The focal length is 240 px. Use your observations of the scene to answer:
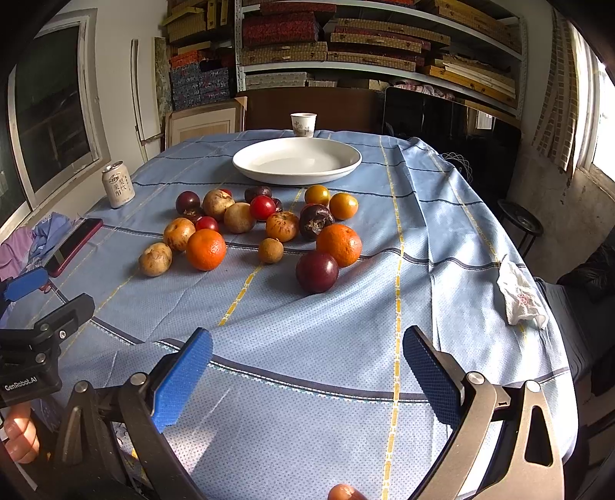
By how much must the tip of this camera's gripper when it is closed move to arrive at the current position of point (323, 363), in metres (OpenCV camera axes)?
(0.009, 0.040, 0.039)

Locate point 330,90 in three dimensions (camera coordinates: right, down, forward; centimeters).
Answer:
(12.9, -102.6, 114.4)

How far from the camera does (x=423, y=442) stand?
4.60 inches

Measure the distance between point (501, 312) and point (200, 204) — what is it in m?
0.437

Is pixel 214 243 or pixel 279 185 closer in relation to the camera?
pixel 214 243

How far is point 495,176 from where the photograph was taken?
44.11 inches

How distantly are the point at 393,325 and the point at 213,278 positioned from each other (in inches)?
7.29

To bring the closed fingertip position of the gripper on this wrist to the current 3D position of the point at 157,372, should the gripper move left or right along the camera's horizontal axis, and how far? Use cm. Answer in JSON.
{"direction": "left", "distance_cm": 5.6}

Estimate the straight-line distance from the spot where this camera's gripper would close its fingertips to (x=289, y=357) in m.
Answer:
0.055

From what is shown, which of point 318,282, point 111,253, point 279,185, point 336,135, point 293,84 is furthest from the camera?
point 293,84

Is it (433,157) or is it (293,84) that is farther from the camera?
(293,84)

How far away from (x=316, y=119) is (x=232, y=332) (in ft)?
4.716

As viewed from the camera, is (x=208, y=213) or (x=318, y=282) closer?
(x=318, y=282)

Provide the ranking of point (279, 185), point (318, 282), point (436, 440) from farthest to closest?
1. point (279, 185)
2. point (318, 282)
3. point (436, 440)

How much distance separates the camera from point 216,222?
0.938 ft

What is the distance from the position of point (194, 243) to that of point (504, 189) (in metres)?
1.768

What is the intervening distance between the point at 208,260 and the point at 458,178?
50.7 centimetres

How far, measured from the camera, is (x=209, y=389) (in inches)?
5.48

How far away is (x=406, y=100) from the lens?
1.020m

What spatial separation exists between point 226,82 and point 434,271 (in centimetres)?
173.4

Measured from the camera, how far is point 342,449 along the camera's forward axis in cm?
11.8

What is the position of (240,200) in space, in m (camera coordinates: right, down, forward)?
(-0.111, -0.100, 0.361)

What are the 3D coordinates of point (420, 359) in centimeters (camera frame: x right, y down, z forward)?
(4.8, 4.2, 8.7)

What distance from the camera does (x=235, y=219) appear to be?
0.285m

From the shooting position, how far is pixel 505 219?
101.4 cm

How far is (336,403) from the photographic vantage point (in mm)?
143

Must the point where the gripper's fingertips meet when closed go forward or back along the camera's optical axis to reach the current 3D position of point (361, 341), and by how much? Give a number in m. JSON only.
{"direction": "forward", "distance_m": 0.055}
